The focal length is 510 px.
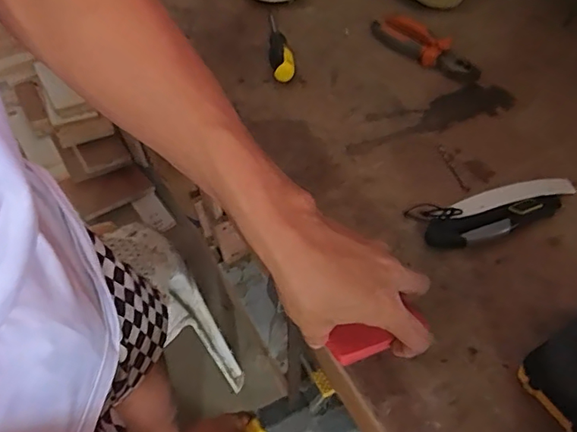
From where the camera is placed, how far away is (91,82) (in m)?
0.31

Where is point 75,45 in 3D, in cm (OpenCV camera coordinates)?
(-12.1, -9.7, 29.5)

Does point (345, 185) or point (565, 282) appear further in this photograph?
point (345, 185)

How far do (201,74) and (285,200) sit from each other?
0.312ft

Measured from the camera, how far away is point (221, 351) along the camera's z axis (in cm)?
115.6

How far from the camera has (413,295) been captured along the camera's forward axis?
406mm

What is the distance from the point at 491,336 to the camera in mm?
440

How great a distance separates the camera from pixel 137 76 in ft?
0.98

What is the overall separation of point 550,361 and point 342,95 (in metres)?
0.43

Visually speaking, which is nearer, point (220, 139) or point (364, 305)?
point (220, 139)

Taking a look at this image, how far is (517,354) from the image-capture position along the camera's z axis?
426 mm

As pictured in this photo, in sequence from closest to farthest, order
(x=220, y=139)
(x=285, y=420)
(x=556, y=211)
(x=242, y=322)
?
(x=220, y=139) < (x=556, y=211) < (x=285, y=420) < (x=242, y=322)

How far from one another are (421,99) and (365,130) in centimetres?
9.4

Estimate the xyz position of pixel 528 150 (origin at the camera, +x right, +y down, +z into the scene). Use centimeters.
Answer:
(27.9, -7.6, 58.1)

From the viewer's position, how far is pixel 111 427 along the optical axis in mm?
511

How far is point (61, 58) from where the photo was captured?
0.30 m

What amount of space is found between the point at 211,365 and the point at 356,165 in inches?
33.72

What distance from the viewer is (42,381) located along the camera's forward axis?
1.183 ft

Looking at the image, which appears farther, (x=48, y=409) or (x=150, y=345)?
(x=150, y=345)

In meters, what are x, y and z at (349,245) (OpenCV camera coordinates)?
(0.043, 0.021, 0.360)

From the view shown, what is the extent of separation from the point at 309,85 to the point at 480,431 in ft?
1.57

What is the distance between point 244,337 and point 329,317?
3.509 ft

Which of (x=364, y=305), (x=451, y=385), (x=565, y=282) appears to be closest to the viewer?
(x=364, y=305)
